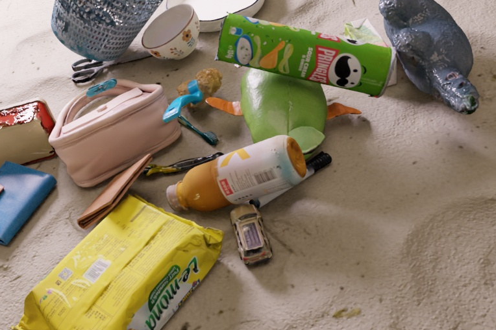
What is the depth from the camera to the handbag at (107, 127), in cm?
98.0
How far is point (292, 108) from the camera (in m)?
0.829
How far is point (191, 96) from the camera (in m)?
0.866
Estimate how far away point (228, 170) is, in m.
0.755
